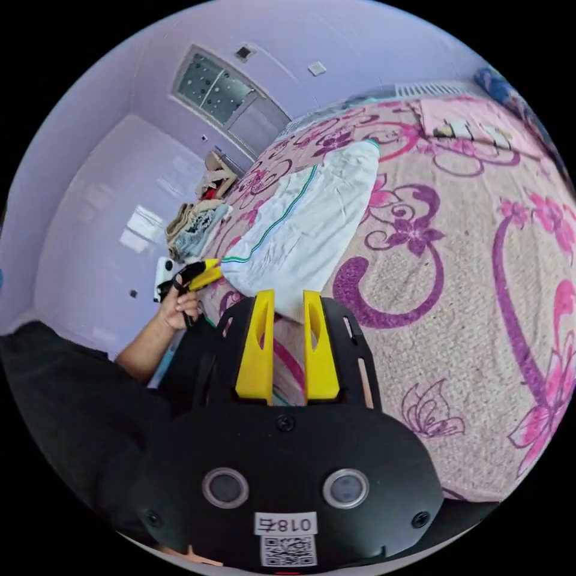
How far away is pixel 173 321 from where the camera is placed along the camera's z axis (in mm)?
353

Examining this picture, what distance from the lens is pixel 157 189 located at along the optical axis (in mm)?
1732

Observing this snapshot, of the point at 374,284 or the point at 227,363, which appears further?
the point at 374,284

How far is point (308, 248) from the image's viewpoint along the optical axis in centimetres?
26.2

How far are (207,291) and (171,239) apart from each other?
13.32 inches

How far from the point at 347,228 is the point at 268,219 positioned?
0.211 metres

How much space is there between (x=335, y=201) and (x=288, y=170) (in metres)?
0.359

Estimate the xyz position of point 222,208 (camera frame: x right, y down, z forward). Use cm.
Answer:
(-29.2, -37.2, 65.6)

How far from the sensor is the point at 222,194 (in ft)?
6.676

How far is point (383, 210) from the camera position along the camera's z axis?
0.680 ft

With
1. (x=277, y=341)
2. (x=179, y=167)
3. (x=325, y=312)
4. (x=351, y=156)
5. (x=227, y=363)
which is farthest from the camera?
(x=179, y=167)

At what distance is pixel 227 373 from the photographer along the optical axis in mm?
65

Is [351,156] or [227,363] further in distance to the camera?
[351,156]

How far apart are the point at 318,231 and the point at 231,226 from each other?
1.371 feet

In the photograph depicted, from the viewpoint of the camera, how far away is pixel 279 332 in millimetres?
236

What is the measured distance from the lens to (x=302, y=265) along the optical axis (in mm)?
254

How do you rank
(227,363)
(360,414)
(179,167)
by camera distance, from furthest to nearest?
1. (179,167)
2. (227,363)
3. (360,414)

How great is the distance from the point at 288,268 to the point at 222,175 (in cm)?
245.5

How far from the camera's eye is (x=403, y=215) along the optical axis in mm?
184

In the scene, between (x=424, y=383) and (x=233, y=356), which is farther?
(x=424, y=383)

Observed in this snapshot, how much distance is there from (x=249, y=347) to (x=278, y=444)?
46 millimetres

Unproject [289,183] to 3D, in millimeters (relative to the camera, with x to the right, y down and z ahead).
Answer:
(0, -291, 396)

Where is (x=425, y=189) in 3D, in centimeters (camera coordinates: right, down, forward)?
(19.7, -15.1, 16.9)
